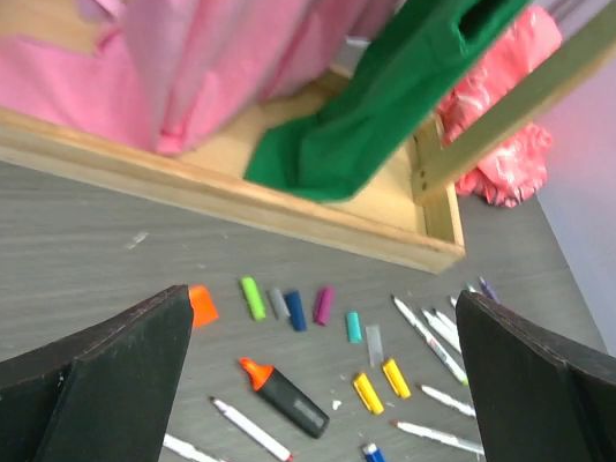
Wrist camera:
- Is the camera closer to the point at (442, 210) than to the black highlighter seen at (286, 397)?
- no
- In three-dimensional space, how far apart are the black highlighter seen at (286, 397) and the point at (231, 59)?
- Around 30.1cm.
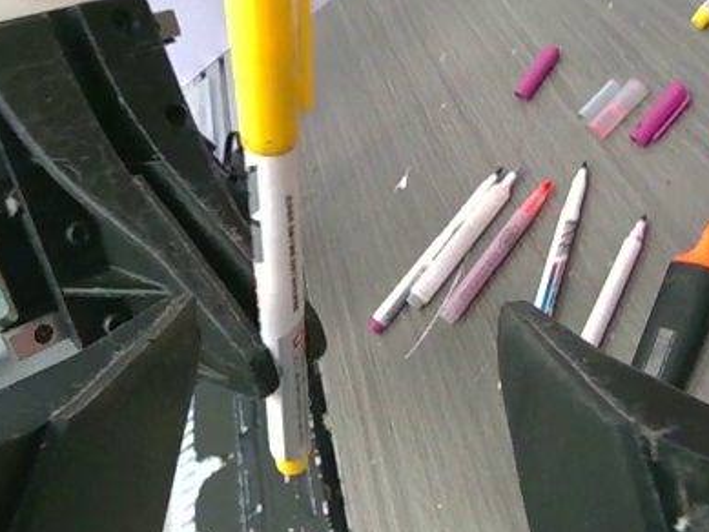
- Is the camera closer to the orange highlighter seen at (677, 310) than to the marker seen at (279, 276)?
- no
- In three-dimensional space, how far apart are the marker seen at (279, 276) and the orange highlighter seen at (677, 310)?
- Around 24.4cm.
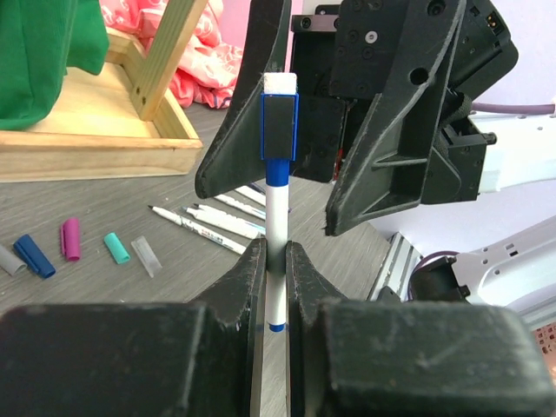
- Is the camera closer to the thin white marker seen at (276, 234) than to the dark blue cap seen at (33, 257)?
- yes
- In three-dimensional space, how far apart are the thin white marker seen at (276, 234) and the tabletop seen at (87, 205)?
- Around 28.6cm.
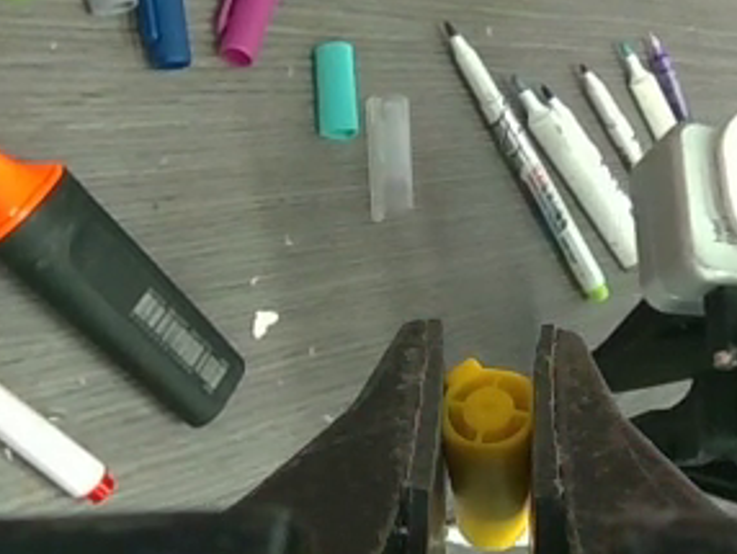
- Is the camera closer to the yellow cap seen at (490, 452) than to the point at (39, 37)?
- yes
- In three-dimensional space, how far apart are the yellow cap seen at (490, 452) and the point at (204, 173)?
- Around 19.4cm.
